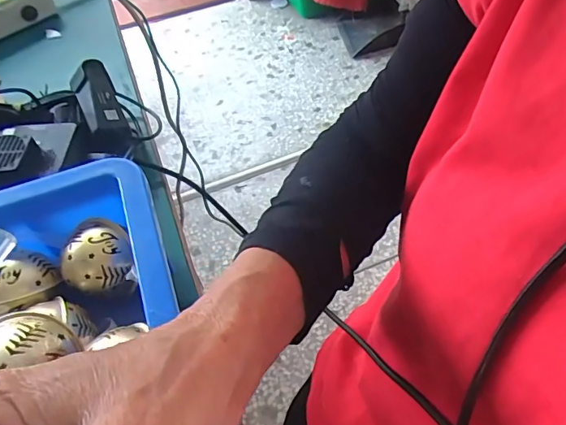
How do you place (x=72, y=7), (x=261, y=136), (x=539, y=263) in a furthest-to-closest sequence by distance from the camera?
(x=261, y=136)
(x=72, y=7)
(x=539, y=263)

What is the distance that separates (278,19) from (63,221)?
164.3cm

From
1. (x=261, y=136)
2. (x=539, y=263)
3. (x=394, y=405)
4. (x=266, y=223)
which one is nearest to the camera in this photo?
(x=539, y=263)

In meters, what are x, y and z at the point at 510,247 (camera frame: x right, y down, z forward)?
(0.092, 0.014, 0.177)

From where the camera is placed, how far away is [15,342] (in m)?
0.237

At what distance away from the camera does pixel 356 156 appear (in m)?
0.281

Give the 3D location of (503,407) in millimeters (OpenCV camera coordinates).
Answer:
(96, 85, 191)

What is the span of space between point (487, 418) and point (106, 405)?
0.528 feet

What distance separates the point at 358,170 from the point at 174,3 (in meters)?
1.794

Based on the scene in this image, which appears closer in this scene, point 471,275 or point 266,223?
point 471,275

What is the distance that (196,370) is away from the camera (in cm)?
15.4

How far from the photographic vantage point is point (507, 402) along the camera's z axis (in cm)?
18.9

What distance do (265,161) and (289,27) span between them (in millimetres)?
660

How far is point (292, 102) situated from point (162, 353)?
1453 mm

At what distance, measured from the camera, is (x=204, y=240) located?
1.275m

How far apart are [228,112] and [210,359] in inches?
57.79

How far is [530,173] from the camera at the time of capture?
17.0cm

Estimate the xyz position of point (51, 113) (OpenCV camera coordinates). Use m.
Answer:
(-0.213, -0.092, 0.445)

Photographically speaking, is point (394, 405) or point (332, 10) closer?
point (394, 405)

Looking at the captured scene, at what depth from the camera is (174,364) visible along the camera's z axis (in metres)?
0.152

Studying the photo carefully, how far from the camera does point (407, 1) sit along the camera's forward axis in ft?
5.141

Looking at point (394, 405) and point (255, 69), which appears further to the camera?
point (255, 69)

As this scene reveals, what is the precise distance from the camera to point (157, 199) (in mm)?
420
